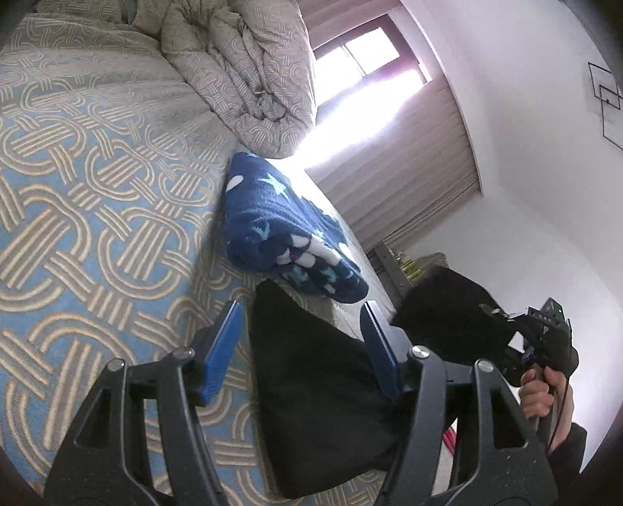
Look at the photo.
Input: Estimate how far from the lens the spot at [268, 276] is.
A. 305 millimetres
B. 651 millimetres
Output: A
Input: Is the spot at [377, 245] at less than 2300 millimetres from the camera?
A. Yes
B. No
Output: B
Input: Give me the depth of the spot at [393, 284].
A. 5503 millimetres
B. 2651 millimetres
Output: B
Input: what depth is the spot at [228, 443] at
A. 113 millimetres
B. 213 millimetres
Output: A
